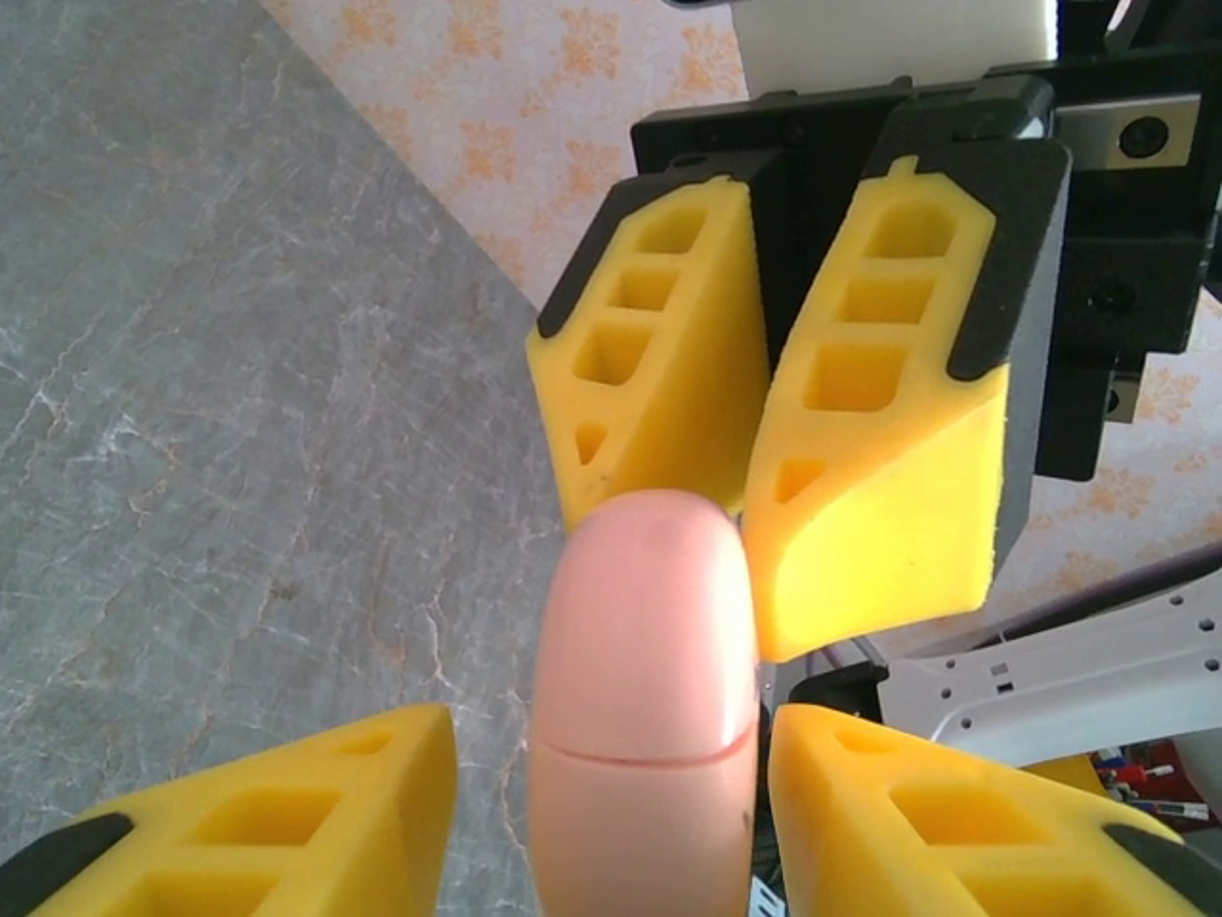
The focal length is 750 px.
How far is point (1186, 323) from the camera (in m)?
0.115
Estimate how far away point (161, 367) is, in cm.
36.2
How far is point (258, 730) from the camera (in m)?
0.318
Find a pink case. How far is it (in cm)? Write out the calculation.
Pixel: (646, 702)
Edge pixels: (533, 703), (757, 703)
Size in pixels = 757 - 533 = 224 px
True size ≈ 2.2 cm
Distance from the camera = focal length · true size / size in pixels = 750 · 2.2 / 224 = 7.4 cm
